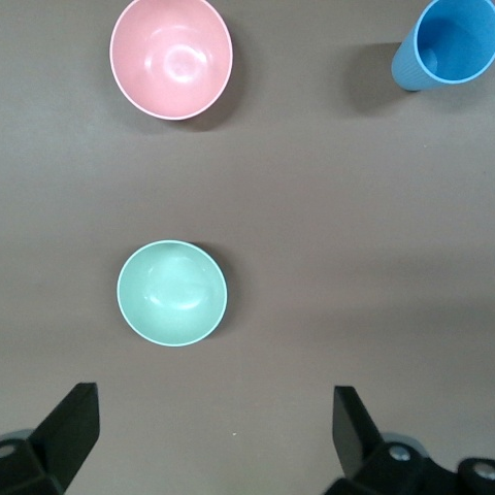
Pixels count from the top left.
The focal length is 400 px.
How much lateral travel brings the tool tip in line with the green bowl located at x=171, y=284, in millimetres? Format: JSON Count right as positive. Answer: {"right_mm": -85}
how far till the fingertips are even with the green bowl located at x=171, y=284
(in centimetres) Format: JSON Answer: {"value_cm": 37.3}
